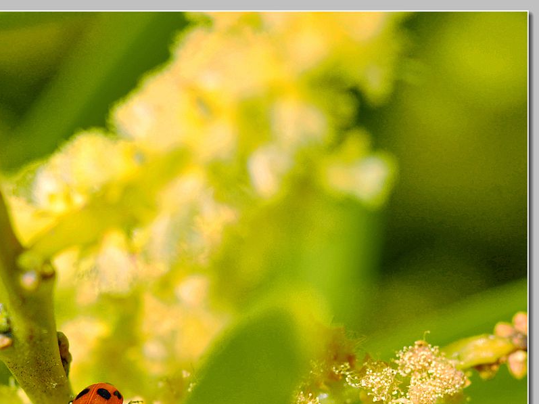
Q1. I need to know which of the surface at (92, 73) and the surface at (439, 382) is farther from the camera.
A1. the surface at (92, 73)

Q2. is the fuzzy yellow blossom near (207, 175) further away than 50 mm from cam
Yes or no?
A2. yes

Q3. What is the true 3D distance from the surface at (92, 73) to the fuzzy yellow blossom near (207, 175), in mm?
A3. 21 mm

Q4. What is the distance between the camera and the surface at (481, 97), in mm?
A4. 124 mm

Q5. The surface at (153, 121) is how far from the camera, in mm?
A5. 89 mm

Q6. So how far is the surface at (481, 97) from the surface at (439, 382), in mm?
A6. 55 mm

